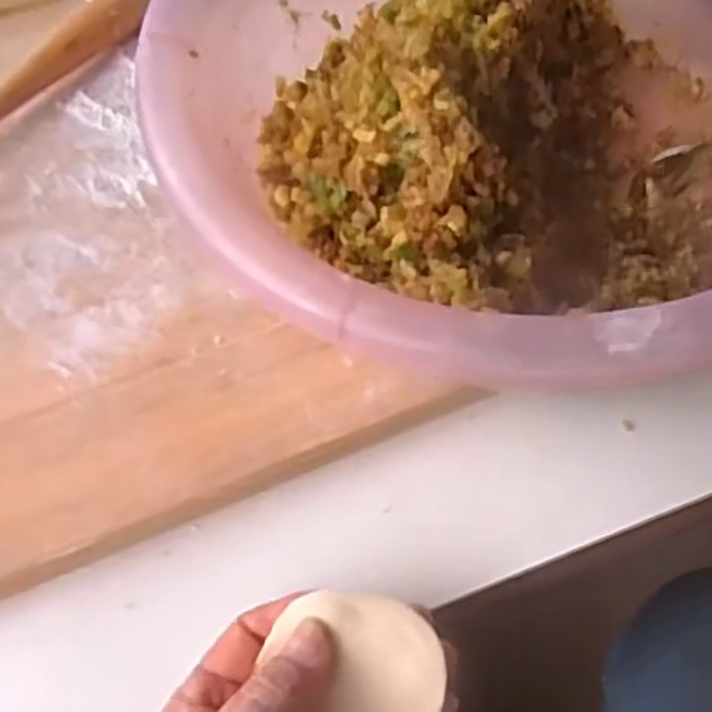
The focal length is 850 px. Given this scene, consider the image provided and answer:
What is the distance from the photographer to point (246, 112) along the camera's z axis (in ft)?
1.175

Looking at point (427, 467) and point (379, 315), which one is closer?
point (379, 315)

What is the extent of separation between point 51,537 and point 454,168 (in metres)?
0.214

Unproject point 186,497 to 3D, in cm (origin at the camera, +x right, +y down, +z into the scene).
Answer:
(-6.8, 5.8, 35.7)

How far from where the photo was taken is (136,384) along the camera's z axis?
1.256ft

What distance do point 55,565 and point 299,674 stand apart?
0.120 meters

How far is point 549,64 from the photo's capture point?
1.303 feet

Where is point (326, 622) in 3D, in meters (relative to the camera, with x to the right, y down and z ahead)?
(-0.010, 0.095, 0.303)

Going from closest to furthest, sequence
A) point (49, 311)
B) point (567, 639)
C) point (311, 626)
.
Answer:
1. point (311, 626)
2. point (49, 311)
3. point (567, 639)

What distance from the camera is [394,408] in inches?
14.23

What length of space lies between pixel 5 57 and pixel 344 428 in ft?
1.025

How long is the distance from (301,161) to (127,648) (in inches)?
8.06

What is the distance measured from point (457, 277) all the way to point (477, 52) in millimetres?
109

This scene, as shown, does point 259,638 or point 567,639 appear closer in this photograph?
point 259,638

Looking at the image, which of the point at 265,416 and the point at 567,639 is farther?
the point at 567,639

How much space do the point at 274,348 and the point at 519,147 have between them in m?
0.137

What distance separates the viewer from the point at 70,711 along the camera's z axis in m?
0.340

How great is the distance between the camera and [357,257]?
30.7 cm

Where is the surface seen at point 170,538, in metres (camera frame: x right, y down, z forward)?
(-0.076, 0.077, 0.364)

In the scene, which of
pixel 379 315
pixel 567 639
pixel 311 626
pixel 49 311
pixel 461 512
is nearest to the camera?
pixel 379 315

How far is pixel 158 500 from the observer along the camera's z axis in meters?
0.356

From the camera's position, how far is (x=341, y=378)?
36.9cm

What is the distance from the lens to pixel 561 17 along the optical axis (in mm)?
387
